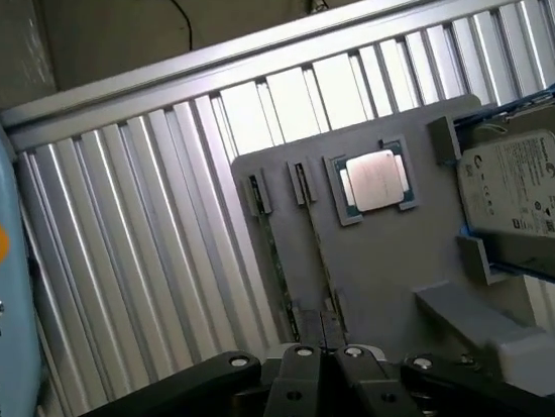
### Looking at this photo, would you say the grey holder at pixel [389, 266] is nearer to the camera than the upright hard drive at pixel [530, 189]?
No

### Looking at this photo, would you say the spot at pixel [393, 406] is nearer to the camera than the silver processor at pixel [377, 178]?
Yes

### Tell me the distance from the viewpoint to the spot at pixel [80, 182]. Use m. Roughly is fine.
Roughly 0.34 m from the viewpoint.

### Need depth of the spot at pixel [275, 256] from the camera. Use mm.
The depth is 320 mm.

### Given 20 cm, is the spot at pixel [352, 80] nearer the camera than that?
No

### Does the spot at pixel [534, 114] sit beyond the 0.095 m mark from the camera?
Yes

